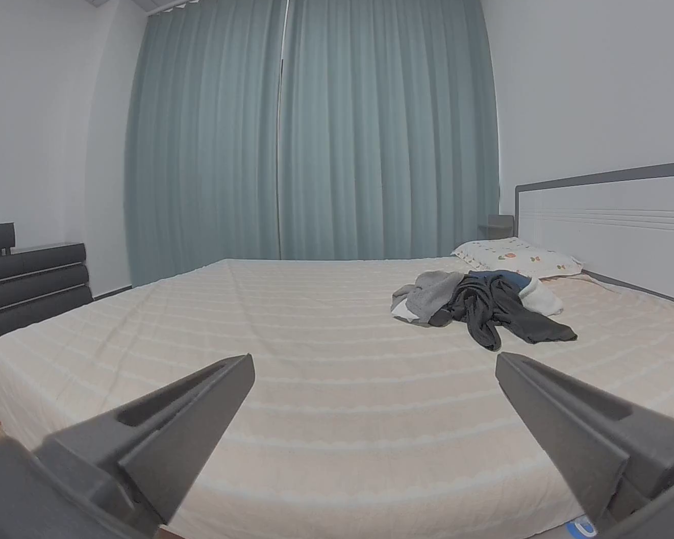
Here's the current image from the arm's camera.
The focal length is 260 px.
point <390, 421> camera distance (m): 0.37
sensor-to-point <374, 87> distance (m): 1.66
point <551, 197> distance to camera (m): 1.07
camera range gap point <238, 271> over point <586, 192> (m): 0.60
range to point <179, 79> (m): 1.83
